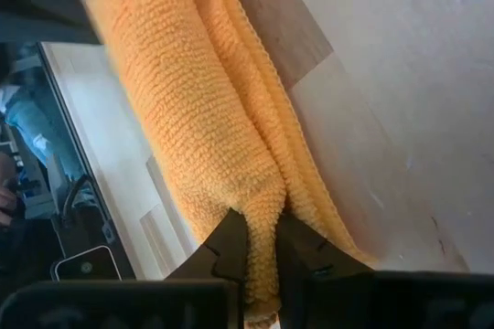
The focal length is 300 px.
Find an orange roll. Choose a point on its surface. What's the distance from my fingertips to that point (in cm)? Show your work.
Where the fingertips would meet: pixel (250, 216), depth ~ 10.9 cm
Orange roll: pixel (263, 239), depth ~ 8.9 cm
Ahead = object depth - fingertip depth = 8.9 - 10.9 = -2.0 cm
Right of the fingertips ~ 0.2 cm
Down from the fingertips ~ 0.4 cm
Straight-line distance = sqrt(ahead**2 + right**2 + down**2) = sqrt((-2.0)**2 + 0.2**2 + 0.4**2) = 2.0 cm
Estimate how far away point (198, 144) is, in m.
0.099
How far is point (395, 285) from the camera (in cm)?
3.9
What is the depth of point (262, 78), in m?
0.106
